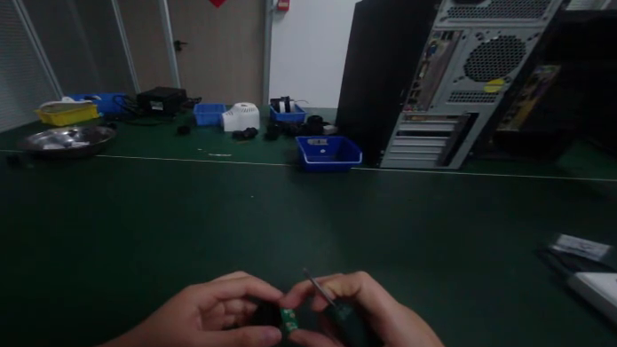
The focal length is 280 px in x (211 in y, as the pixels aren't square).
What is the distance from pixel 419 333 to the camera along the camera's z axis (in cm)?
17.8

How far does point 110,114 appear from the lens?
2.740 ft

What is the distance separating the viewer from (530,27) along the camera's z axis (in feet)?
1.56

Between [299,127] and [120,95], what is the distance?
72.0 centimetres

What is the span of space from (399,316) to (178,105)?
3.317 feet

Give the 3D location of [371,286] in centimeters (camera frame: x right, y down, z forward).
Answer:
(3.9, 9.8, 19.3)

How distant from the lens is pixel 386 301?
0.19m

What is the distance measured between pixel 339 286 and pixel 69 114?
40.40 inches

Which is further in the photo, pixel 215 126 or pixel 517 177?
pixel 215 126

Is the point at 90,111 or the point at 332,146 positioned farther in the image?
the point at 90,111

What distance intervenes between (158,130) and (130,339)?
76.2 centimetres

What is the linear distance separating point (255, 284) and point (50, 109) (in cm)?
98.5

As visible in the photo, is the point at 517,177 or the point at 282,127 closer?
the point at 517,177

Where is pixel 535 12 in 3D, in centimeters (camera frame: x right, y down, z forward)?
(31.7, -30.9, 46.0)

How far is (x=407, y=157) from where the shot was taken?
0.62 meters

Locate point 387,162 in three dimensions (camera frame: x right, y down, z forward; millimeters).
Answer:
(158, -32, 619)

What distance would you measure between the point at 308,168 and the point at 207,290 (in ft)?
1.36

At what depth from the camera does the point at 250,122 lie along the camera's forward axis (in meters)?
0.79

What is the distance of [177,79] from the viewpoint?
299.9 cm

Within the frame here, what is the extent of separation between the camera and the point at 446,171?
2.108 ft

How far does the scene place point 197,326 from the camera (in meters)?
0.19
